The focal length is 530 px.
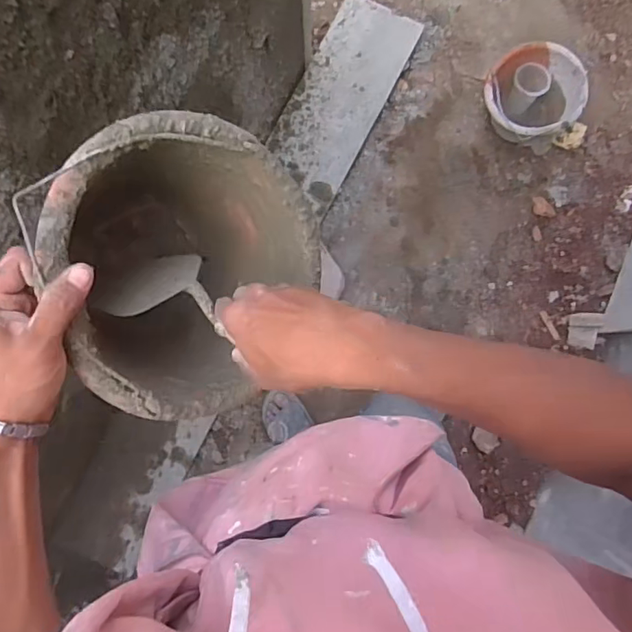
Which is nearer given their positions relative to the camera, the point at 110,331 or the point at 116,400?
the point at 116,400

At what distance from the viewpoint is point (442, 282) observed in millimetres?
1512

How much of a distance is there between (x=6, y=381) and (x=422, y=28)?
1609mm

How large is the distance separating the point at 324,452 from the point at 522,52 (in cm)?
138.1

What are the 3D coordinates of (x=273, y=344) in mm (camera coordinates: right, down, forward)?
(-30, 20, 370)

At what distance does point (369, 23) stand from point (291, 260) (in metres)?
1.349

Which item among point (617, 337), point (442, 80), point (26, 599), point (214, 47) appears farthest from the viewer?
point (442, 80)

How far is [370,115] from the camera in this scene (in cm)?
154.3

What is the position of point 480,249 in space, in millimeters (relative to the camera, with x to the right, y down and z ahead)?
(471, -190, 1504)

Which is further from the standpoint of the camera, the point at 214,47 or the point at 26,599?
the point at 214,47

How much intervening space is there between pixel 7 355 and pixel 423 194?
136.1cm

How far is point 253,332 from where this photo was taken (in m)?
0.378

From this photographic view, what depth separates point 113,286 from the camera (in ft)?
1.850

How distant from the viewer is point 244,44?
1084 millimetres

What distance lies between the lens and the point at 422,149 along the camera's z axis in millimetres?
1549

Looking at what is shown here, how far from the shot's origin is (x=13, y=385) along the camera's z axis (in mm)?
351

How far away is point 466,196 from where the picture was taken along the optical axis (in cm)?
153.3

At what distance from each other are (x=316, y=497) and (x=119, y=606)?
0.183m

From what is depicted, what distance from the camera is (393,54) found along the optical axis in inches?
61.53

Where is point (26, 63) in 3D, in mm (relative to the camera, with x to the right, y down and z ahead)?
(-294, -257, 535)

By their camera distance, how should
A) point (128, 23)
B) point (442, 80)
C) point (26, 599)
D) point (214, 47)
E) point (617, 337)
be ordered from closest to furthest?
point (26, 599)
point (128, 23)
point (214, 47)
point (617, 337)
point (442, 80)

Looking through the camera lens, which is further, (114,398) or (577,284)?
(577,284)

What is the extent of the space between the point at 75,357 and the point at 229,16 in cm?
79.2
